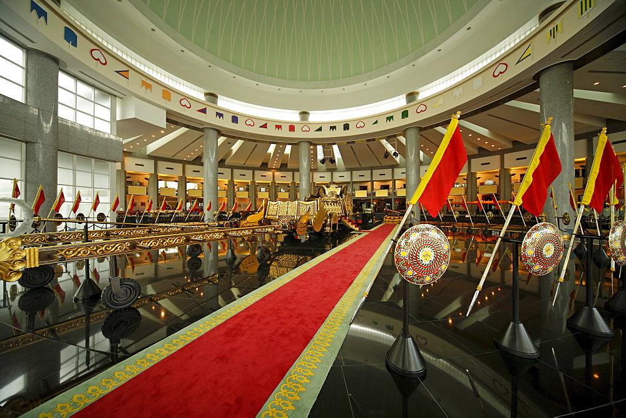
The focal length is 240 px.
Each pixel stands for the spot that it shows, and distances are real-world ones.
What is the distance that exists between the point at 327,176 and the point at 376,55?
15.9 m

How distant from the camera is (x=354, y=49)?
16.5 meters

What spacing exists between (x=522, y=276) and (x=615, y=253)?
170cm

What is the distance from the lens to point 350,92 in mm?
17797

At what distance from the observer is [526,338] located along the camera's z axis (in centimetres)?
184

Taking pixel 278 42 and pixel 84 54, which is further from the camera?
pixel 278 42

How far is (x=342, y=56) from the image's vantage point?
1692cm

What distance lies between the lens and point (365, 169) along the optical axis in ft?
98.3

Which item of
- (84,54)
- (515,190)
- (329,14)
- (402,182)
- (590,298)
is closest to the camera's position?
(590,298)

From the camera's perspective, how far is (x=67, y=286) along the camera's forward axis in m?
3.58

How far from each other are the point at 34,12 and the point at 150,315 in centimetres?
992

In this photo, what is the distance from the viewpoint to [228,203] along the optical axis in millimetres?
26578

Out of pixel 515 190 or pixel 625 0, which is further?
pixel 515 190

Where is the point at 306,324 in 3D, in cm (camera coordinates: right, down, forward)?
(-6, 110, 231)

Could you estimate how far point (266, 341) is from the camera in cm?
200

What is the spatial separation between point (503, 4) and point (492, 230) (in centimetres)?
976

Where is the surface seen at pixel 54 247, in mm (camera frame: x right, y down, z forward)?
(-2268, 337, 2131)

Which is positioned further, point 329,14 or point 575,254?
point 329,14

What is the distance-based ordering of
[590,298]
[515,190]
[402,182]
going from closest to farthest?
1. [590,298]
2. [515,190]
3. [402,182]

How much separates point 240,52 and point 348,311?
59.3ft

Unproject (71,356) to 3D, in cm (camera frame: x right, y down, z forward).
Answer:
(-179, 110, 180)

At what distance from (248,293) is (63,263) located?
217 inches

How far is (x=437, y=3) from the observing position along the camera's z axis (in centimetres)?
1293
